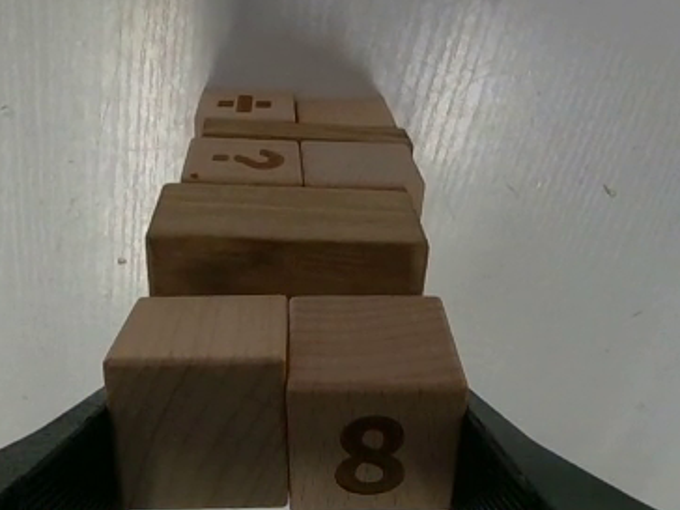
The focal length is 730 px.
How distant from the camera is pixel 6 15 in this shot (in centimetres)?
22.4

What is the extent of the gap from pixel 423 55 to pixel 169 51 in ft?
0.265

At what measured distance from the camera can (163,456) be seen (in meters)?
0.121

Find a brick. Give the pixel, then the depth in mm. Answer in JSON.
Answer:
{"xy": [288, 241], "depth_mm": 152}

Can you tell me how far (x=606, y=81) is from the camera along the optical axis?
24.9 cm

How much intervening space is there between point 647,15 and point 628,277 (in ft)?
0.322

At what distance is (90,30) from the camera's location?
0.228 m

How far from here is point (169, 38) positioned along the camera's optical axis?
231mm

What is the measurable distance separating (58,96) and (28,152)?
23 mm

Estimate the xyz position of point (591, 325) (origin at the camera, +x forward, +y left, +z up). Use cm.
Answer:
(29.7, -10.2, -2.9)

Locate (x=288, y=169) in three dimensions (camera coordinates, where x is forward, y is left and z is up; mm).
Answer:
(183, 13, 21)

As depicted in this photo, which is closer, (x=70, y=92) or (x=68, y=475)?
(x=68, y=475)

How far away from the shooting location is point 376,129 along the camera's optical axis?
21.6 centimetres

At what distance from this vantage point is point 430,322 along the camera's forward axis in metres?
0.134

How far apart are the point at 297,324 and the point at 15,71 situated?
155mm

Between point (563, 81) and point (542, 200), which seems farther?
point (542, 200)

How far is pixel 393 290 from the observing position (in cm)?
15.6

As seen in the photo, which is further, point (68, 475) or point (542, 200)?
point (542, 200)
